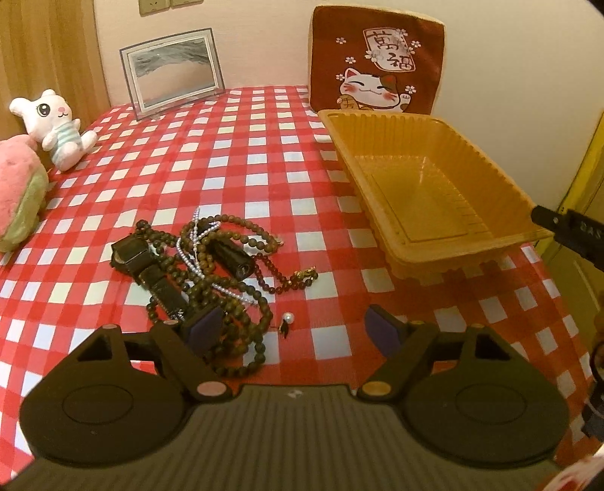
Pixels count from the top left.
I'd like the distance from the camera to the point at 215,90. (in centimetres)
Roughly 55.7 centimetres.

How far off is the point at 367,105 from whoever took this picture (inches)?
Roughly 17.5 inches.

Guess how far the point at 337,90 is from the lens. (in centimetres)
Roughly 44.6 centimetres.

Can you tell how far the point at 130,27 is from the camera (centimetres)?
Roughly 45.6 centimetres.

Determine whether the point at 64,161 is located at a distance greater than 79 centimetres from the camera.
Nope.

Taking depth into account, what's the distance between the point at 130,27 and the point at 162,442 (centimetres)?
Roughly 80.0 centimetres.

